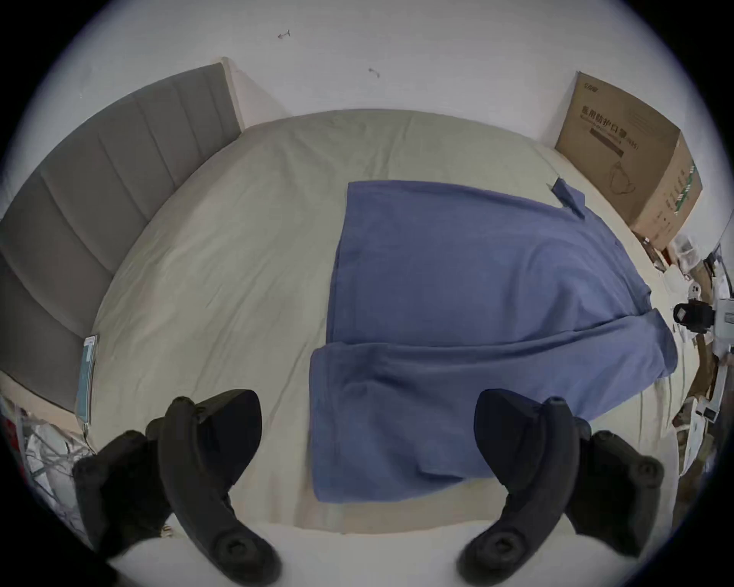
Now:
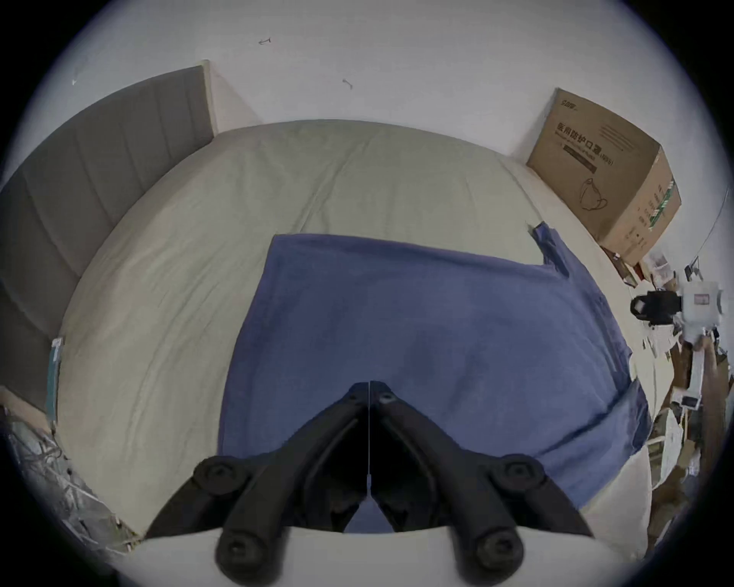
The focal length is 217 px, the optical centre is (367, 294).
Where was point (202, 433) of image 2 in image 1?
[284, 425]
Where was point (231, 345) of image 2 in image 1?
[313, 327]
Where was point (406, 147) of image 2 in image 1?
[443, 133]
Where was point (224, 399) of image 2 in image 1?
[311, 384]
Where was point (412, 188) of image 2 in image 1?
[461, 173]
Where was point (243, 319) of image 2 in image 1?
[324, 300]
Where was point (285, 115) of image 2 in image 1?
[313, 107]
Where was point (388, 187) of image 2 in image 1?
[439, 171]
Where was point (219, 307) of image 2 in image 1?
[293, 289]
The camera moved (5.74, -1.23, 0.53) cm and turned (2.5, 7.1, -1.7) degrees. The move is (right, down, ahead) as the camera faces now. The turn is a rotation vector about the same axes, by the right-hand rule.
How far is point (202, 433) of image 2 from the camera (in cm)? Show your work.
Same point in image 1: (284, 425)
Lens distortion: too large to triangulate
Depth by eye ≈ 12.9 cm
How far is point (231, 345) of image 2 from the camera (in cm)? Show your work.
Same point in image 1: (313, 327)
Lens distortion: too large to triangulate
Depth by eye ≈ 18.1 cm
